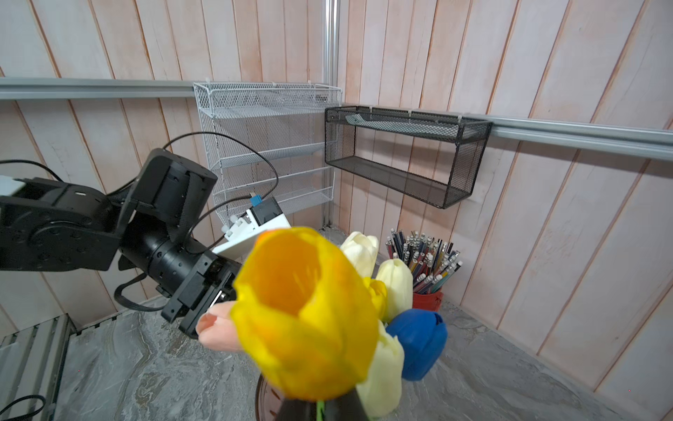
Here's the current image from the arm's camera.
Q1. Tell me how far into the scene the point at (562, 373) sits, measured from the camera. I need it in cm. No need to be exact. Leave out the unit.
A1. 41

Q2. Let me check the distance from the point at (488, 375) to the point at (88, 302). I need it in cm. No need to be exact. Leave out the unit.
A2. 84

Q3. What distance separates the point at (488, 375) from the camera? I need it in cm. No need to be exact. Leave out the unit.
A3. 41

